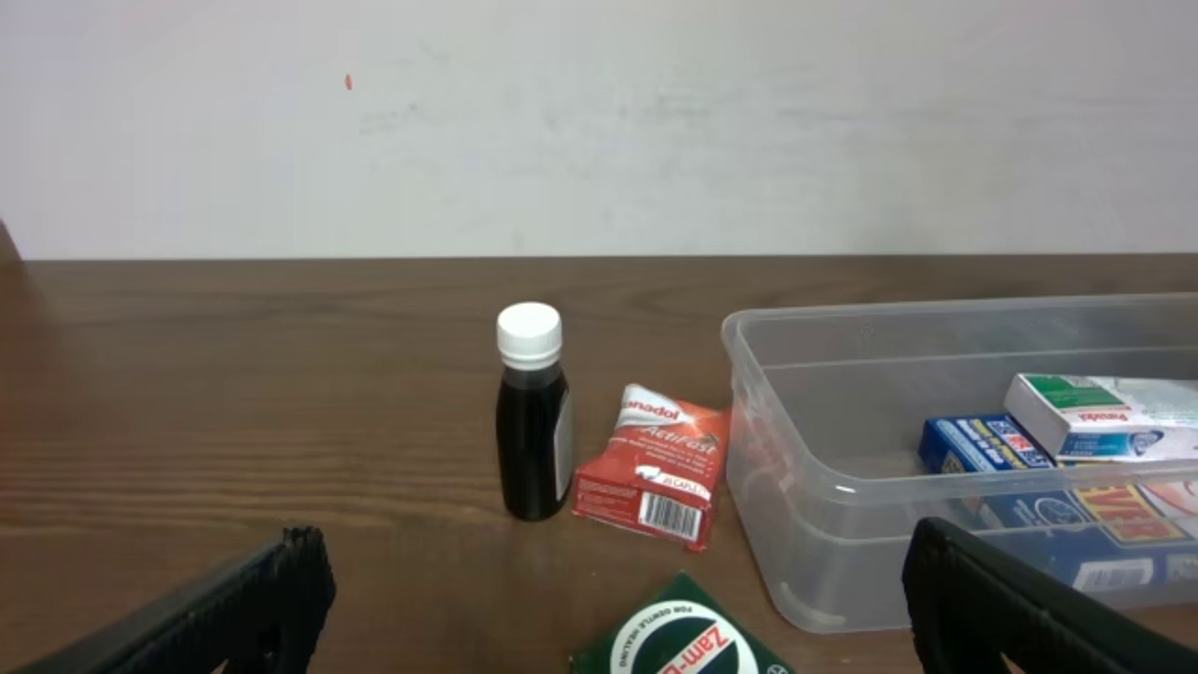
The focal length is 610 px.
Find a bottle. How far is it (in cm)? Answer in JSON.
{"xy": [534, 420], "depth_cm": 28.9}
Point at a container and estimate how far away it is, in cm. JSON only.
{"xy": [847, 371], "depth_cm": 31.2}
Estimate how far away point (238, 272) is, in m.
0.593
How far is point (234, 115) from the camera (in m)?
0.538
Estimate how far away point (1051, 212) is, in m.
0.605
